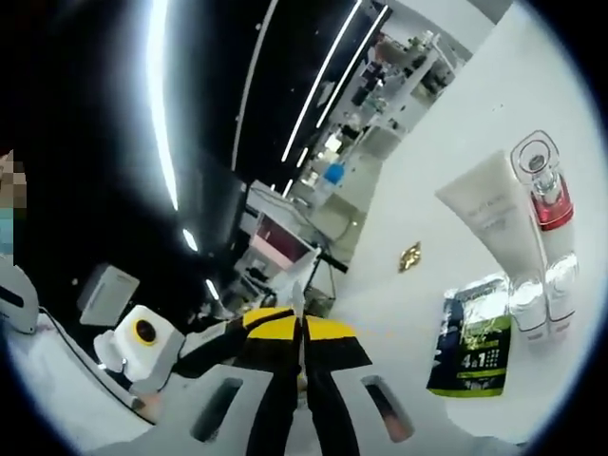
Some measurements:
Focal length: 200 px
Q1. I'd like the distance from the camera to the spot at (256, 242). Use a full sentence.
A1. The spot at (256, 242) sits 90.4 centimeters from the camera.

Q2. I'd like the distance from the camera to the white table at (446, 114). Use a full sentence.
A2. The white table at (446, 114) sits 52.5 centimeters from the camera.

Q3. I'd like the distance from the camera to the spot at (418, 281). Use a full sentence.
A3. The spot at (418, 281) sits 32.8 centimeters from the camera.

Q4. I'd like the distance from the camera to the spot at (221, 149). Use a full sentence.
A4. The spot at (221, 149) sits 306.2 centimeters from the camera.

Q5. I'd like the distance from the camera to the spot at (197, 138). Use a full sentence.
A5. The spot at (197, 138) sits 241.0 centimeters from the camera.

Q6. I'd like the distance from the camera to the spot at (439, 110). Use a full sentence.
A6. The spot at (439, 110) sits 60.7 centimeters from the camera.

